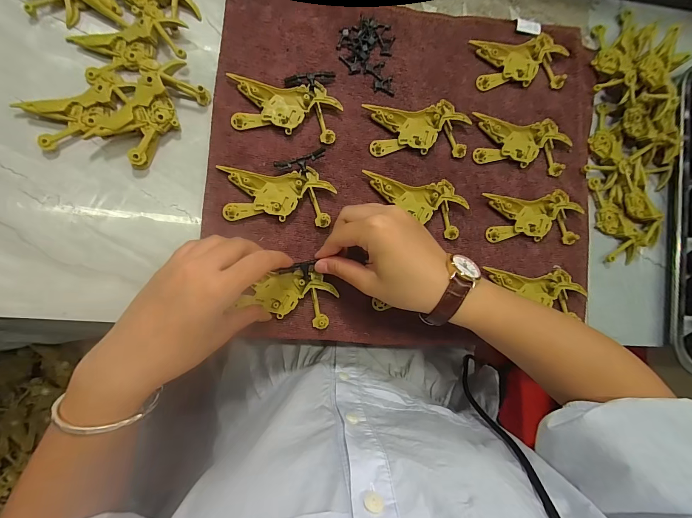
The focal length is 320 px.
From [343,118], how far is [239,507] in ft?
1.030

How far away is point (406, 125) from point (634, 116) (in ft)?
0.787

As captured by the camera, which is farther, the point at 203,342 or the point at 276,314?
the point at 276,314

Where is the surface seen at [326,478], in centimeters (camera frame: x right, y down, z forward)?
(-1.2, 13.6, 19.6)

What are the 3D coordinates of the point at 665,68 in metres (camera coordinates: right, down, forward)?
(0.321, -0.191, 0.316)

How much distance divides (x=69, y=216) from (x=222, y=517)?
0.274 meters

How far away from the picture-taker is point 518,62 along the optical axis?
0.326 meters

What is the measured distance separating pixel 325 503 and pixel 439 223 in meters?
0.247

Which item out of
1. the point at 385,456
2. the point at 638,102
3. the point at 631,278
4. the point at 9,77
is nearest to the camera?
the point at 385,456

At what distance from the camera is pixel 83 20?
0.288 meters

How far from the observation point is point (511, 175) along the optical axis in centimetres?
32.9

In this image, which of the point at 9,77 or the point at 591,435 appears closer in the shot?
the point at 591,435

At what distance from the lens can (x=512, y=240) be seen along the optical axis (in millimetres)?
326

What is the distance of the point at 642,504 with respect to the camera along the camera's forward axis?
177mm

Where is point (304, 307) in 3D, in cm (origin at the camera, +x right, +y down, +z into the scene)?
(-3.9, 4.6, 29.7)

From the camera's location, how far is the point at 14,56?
28.0cm

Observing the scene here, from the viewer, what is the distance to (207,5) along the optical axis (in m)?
0.305

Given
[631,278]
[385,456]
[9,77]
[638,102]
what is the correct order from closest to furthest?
1. [385,456]
2. [9,77]
3. [638,102]
4. [631,278]

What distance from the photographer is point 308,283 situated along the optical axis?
28.9 centimetres

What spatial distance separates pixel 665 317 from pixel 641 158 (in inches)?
6.88

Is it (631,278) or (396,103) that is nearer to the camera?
(396,103)

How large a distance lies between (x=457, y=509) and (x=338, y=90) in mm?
340

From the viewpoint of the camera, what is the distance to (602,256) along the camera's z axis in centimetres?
34.4
